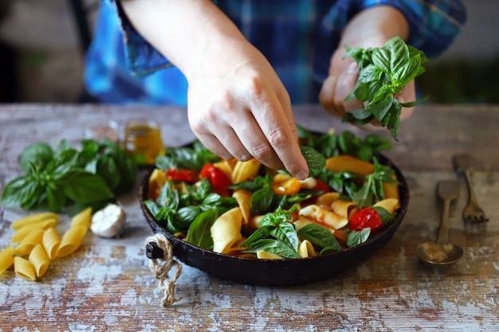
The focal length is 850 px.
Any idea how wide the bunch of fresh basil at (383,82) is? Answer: 0.096 m
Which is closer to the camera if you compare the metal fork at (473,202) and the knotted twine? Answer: the knotted twine
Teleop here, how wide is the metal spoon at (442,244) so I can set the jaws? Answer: 0.046 m
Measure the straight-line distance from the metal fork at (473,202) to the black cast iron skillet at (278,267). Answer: 0.306 m
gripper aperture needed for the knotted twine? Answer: 0.030 m
